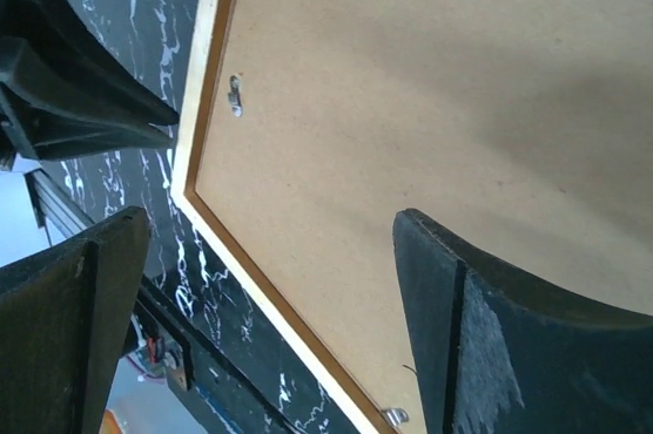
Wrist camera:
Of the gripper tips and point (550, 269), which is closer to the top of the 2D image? The gripper tips.
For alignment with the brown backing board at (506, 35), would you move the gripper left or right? Right.
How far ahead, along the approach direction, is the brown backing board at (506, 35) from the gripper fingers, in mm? 51 millimeters.
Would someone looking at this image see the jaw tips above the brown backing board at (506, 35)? No.
